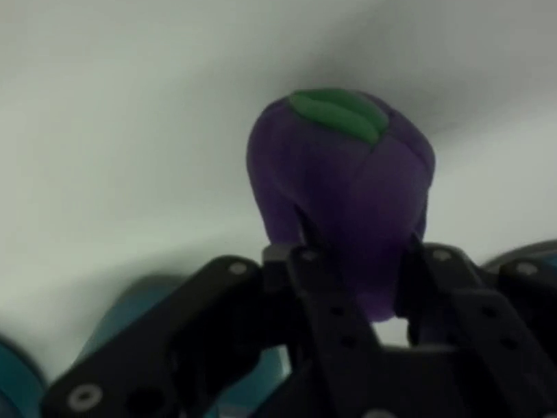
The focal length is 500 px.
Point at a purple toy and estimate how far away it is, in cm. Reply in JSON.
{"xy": [342, 171], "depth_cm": 14.1}
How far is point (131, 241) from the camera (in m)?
0.267
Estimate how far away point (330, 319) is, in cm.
9.5
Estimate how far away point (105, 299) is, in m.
0.287
